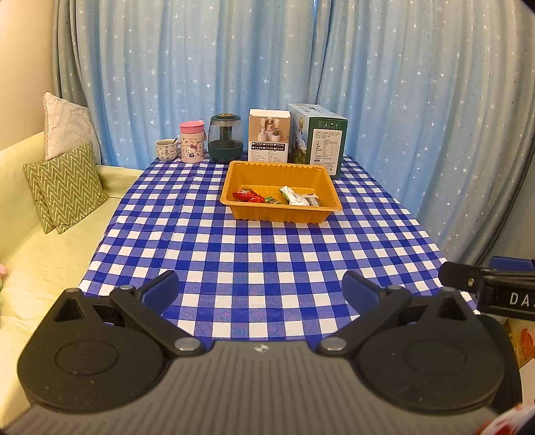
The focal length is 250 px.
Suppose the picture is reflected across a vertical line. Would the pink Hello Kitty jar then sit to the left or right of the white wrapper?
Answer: right
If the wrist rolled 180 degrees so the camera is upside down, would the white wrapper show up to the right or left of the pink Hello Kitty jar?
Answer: left
